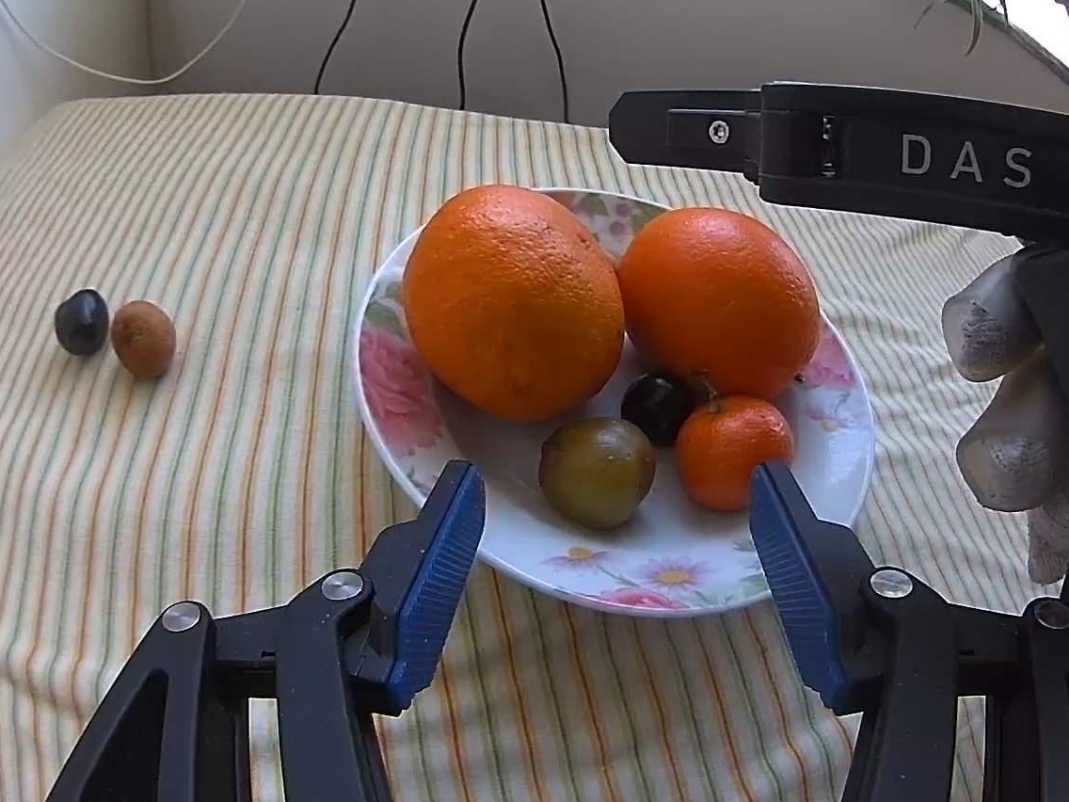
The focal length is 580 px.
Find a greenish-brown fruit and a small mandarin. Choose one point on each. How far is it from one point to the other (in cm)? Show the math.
Greenish-brown fruit: at (597, 473), depth ≈ 15.4 cm
Small mandarin: at (734, 453), depth ≈ 16.6 cm
Offset across the image ≈ 4.0 cm
Depth offset = 16.6 - 15.4 = 1.2 cm
Total distance = √(offset across the image² + depth offset²) = √(4.0² + 1.2²) = 4.2 cm
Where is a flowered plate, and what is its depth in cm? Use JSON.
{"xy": [628, 577], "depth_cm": 13.7}
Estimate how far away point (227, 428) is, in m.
0.157
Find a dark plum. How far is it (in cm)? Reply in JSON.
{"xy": [655, 404], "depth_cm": 18.9}
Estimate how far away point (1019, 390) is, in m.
0.115
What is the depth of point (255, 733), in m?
0.097
